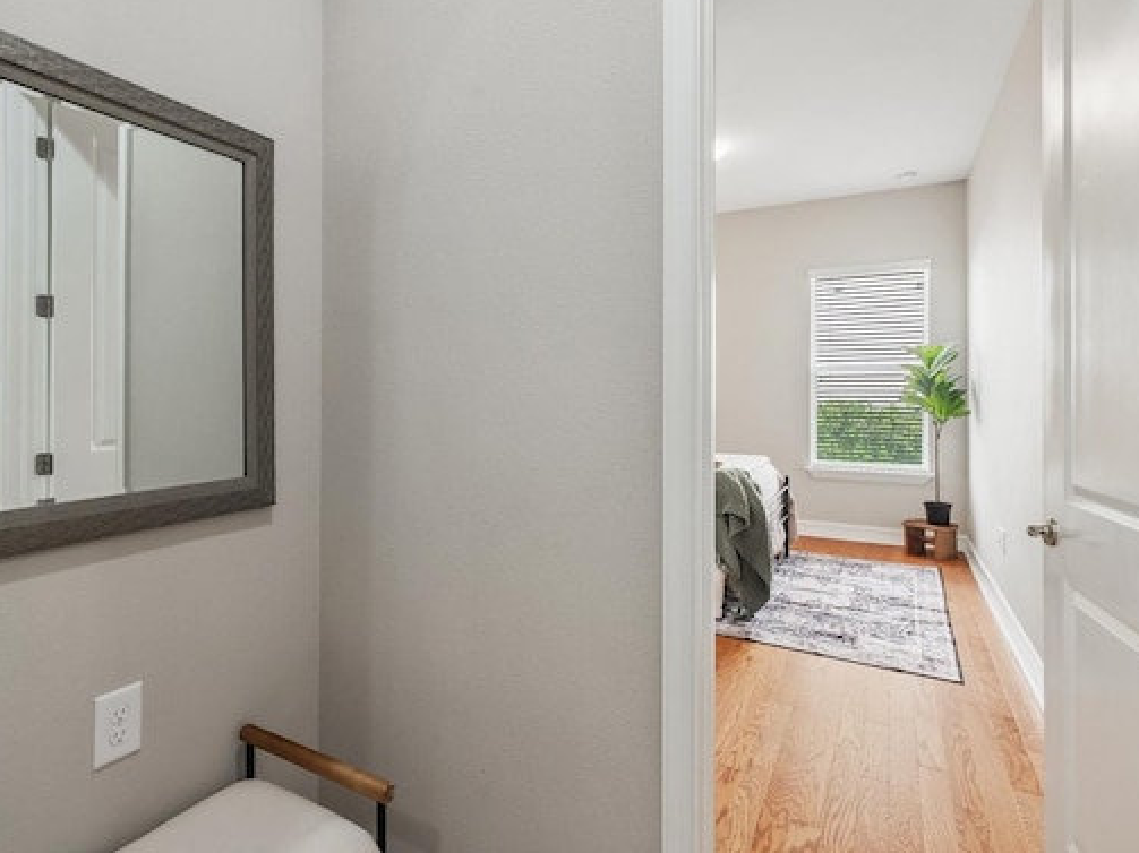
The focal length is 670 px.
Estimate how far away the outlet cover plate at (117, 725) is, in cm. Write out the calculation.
Edges: (141, 681), (93, 769)
Physical span ≈ 16.7 cm
Span in pixels = √((141 − 93)² + (769 − 681)²) = 100 px
Distance from the camera = focal length × physical span / span in pixels = 670 × 16.7 / 100 = 111.9 cm
